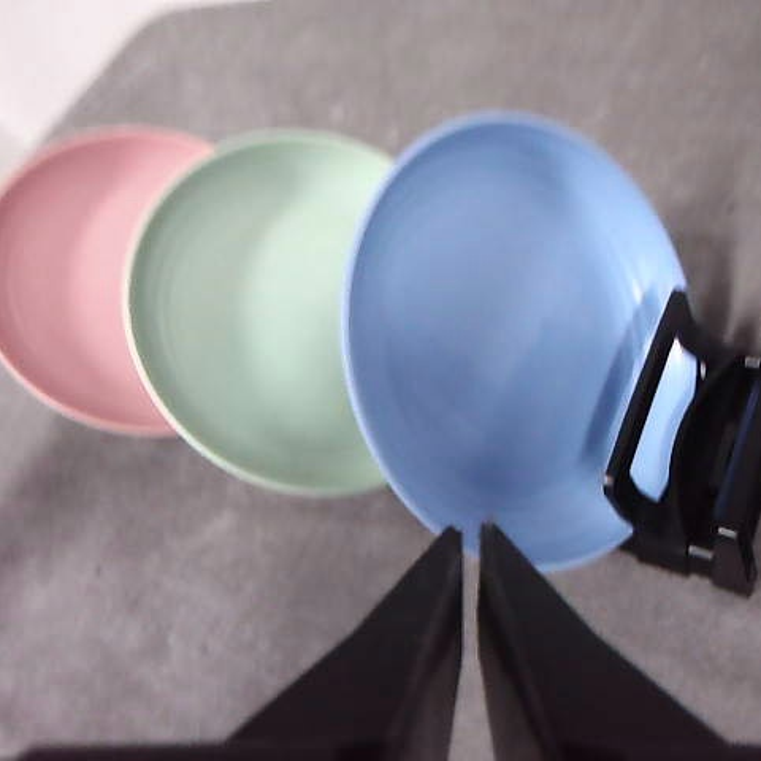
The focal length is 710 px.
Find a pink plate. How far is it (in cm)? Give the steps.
Position in the image: (51, 244)
Edge pixels: (61, 411), (100, 130)
Span in pixels = √((100 − 61)² + (411 − 130)²) = 284 px
Actual span ≈ 17.9 cm
Depth = focal length × actual span ÷ span in pixels = 710 × 17.9 ÷ 284 = 44.7 cm
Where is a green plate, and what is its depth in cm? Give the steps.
Position in the image: (241, 252)
Edge pixels: (250, 480), (261, 135)
Span in pixels = √((261 − 250)² + (480 − 135)²) = 345 px
Actual span ≈ 18.0 cm
Depth = focal length × actual span ÷ span in pixels = 710 × 18.0 ÷ 345 = 37.0 cm
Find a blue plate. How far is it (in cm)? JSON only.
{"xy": [516, 270], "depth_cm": 33.9}
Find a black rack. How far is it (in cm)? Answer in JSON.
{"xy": [699, 527], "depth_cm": 32.9}
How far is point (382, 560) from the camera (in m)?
0.394
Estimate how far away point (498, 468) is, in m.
0.328
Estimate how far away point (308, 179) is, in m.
0.400
